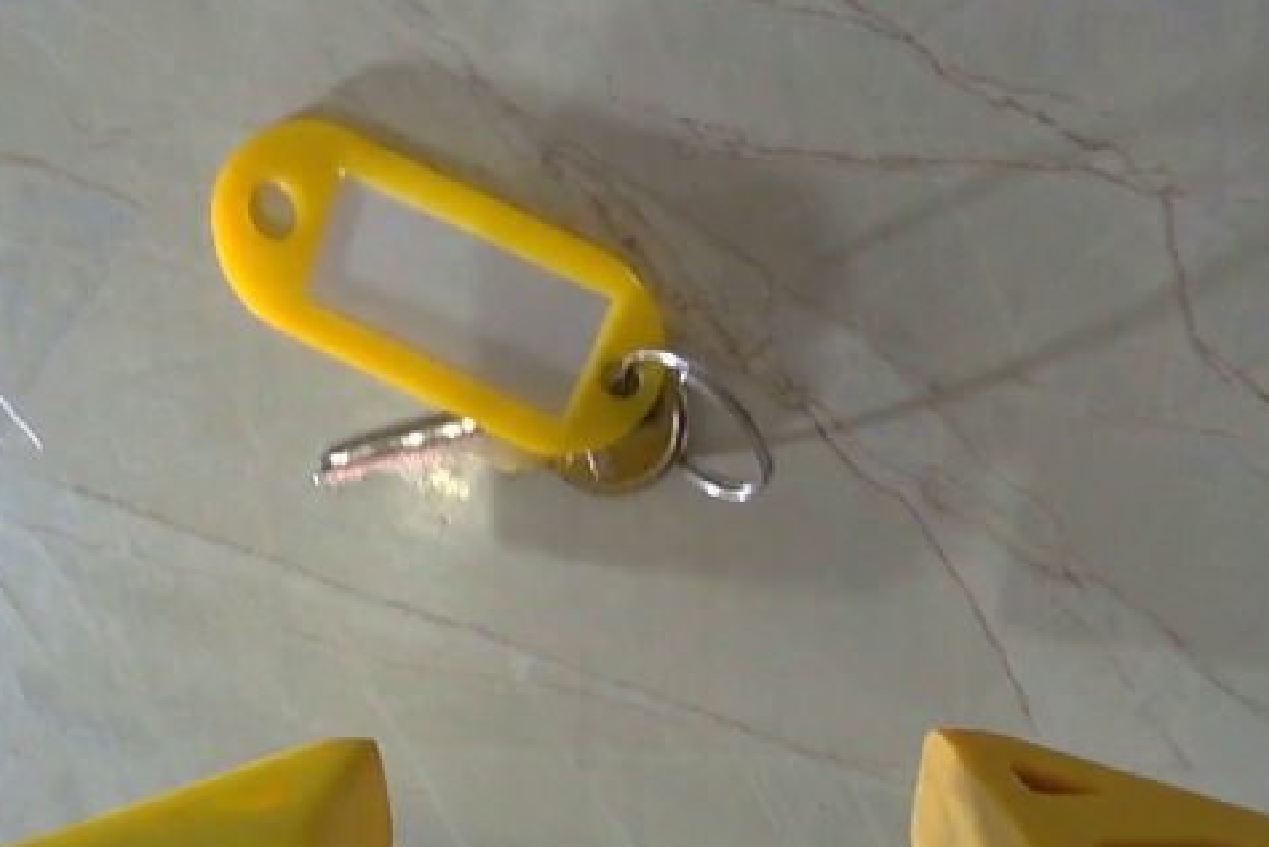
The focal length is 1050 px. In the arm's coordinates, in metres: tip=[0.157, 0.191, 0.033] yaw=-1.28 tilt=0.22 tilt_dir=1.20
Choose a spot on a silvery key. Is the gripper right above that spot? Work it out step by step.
Silvery key: pixel (399, 455)
Going straight down, the gripper lands at: (686, 642)
Gap right in the image ≈ -0.031 m
Gap up in the image ≈ 0.021 m
Image right, in the arm's axes = (cos(yaw), sin(yaw)) = (cos(-1.28), sin(-1.28)) = (0.287, -0.958)
Image up, in the arm's axes = (-sin(yaw), cos(yaw)) = (0.958, 0.287)
Move = gap right · image right + gap up · image up = -0.031 · (0.287, -0.958) + 0.021 · (0.958, 0.287) = (0.011, 0.036) m
Goal = tip + move = (0.157, 0.191) + (0.011, 0.036) = (0.168, 0.227) m
Distance to move = √(0.011² + 0.036²) = 0.038 m
Lined up (within 0.02 m)? 0.038 ≥ 0.02, so no
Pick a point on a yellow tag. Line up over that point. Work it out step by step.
Yellow tag: pixel (439, 295)
Going straight down, the gripper lands at: (686, 642)
Gap right in the image ≈ -0.025 m
Gap up in the image ≈ 0.039 m
Image right, in the arm's axes = (cos(yaw), sin(yaw)) = (cos(-1.28), sin(-1.28)) = (0.287, -0.958)
Image up, in the arm's axes = (-sin(yaw), cos(yaw)) = (0.958, 0.287)
Move = gap right · image right + gap up · image up = -0.025 · (0.287, -0.958) + 0.039 · (0.958, 0.287) = (0.030, 0.035) m
Goal = tip + move = (0.157, 0.191) + (0.030, 0.035) = (0.187, 0.226) m
Distance to move = √(0.030² + 0.035²) = 0.046 m
Lined up already (within 0.02 m)? 0.046 ≥ 0.02, so no
